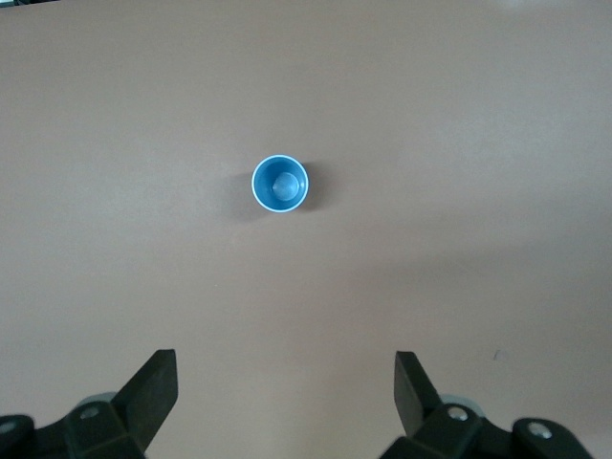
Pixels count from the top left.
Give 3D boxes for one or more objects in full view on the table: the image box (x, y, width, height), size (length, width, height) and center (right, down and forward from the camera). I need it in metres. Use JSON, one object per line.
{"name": "blue cup", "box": [251, 155, 58, 57], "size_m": [0.079, 0.079, 0.077], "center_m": [-0.038, -0.067, 0.569]}

